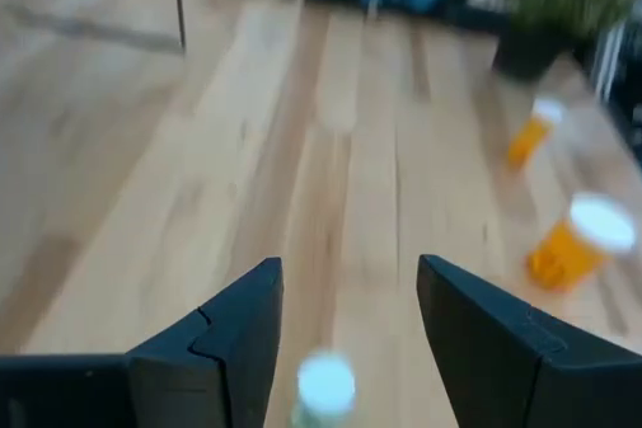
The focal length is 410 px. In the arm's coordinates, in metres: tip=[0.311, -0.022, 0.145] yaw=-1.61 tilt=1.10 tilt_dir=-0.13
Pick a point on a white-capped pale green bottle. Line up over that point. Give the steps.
White-capped pale green bottle: at (324, 384)
Going straight down, the gripper lands at: (296, 395)
Offset right in the picture ≈ 0.013 m
Offset up in the picture ≈ 0.006 m
Picture right, in the arm's axes = (cos(yaw), sin(yaw)) = (cos(-1.61), sin(-1.61)) = (-0.039, -0.999)
Picture up, in the arm's axes = (-sin(yaw), cos(yaw)) = (0.999, -0.039)
Move = offset right · picture right + offset up · picture up = 0.013 · (-0.039, -0.999) + 0.006 · (0.999, -0.039) = (0.005, -0.013) m
Goal = tip + move = (0.311, -0.022) + (0.005, -0.013) = (0.316, -0.035) m
Distance to move = √(0.005² + (-0.013)²) = 0.014 m
Lined up before moving (within 0.02 m)? 0.014 < 0.02, so yes
